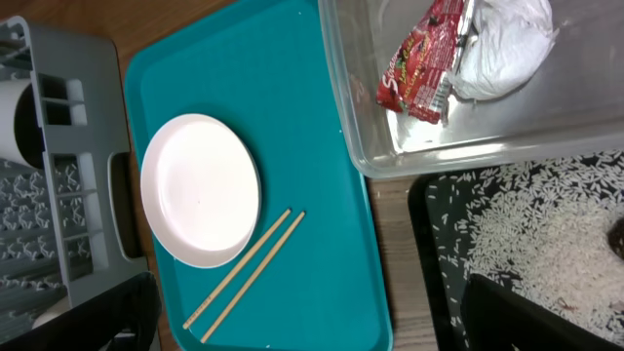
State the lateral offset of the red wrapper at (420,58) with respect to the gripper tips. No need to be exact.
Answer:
9 centimeters to the right, more or less.
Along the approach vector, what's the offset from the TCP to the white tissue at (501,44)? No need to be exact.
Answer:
17 centimeters more.
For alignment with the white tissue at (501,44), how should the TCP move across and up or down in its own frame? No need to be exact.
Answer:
The gripper should go 14 centimeters to the right and 6 centimeters up.
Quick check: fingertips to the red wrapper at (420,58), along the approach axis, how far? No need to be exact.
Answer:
Approximately 21 centimeters.
